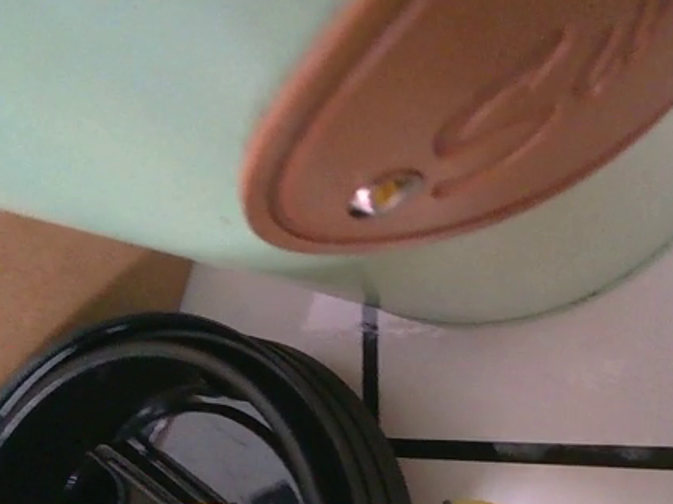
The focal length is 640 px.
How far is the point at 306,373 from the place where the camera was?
110 mm

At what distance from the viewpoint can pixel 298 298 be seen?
0.150 metres

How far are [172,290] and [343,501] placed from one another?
0.084 metres

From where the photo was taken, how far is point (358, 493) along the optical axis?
0.316ft

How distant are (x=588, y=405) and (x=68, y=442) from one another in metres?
0.102

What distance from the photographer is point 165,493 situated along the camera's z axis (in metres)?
0.126

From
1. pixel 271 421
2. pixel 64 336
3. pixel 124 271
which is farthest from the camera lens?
pixel 124 271

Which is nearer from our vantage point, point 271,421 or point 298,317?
point 271,421

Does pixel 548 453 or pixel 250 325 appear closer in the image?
pixel 548 453

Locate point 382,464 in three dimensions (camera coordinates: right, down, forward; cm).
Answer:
(0.8, 3.6, 10.3)

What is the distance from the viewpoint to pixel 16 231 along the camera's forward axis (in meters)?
0.124

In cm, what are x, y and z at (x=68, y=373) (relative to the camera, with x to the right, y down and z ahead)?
(-5.1, 2.3, 11.8)

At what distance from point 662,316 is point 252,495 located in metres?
0.084

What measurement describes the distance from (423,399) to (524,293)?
0.037 metres

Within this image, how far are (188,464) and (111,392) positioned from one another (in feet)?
0.072

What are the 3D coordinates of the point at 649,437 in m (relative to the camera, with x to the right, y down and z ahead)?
(0.056, 0.033, 0.110)

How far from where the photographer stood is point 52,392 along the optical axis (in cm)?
11.8

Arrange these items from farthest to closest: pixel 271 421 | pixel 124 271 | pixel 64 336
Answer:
pixel 124 271 → pixel 64 336 → pixel 271 421

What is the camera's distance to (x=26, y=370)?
4.82 inches

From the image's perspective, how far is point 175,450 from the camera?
5.15 inches

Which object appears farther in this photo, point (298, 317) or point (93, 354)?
point (298, 317)

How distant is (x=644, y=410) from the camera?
4.39 inches
